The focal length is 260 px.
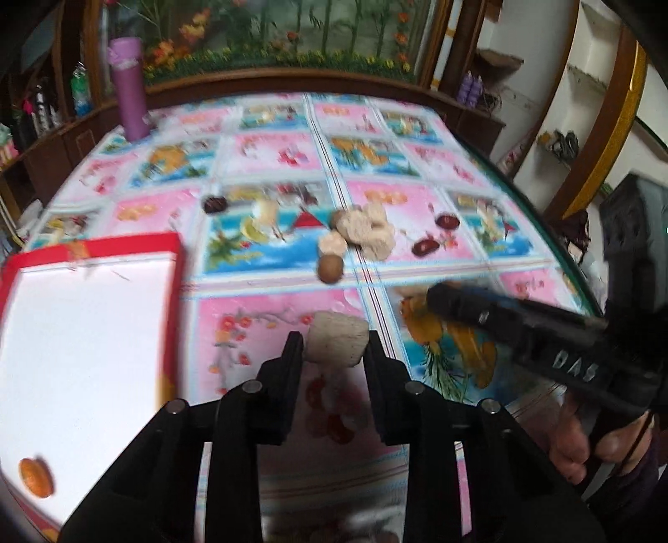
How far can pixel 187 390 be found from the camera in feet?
0.436

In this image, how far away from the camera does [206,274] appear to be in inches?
7.42

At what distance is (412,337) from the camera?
0.594 ft

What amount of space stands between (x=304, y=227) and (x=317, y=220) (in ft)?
0.055

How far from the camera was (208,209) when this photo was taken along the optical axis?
0.223 meters

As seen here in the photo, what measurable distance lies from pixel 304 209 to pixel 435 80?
1611 millimetres

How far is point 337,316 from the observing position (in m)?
0.115

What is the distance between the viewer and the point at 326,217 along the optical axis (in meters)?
0.248

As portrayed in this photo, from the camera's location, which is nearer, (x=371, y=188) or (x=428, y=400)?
(x=428, y=400)

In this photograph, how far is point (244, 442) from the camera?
5.4 cm

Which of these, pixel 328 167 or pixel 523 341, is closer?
pixel 523 341

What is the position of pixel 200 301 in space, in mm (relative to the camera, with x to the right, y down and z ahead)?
(-97, 19, 173)

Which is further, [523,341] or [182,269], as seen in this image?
[182,269]

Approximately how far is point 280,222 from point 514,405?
26.4 centimetres

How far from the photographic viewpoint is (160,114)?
0.419 metres

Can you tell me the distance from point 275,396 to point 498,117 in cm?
190.9

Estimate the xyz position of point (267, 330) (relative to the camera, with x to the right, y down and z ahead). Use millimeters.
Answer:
(-43, 37, 169)

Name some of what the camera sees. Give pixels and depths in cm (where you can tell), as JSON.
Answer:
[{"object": "dark date", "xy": [216, 204], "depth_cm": 22.3}, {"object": "purple bottle", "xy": [129, 89]}, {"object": "pale beige chunk", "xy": [337, 341], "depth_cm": 10.8}, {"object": "red box", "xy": [105, 247]}]
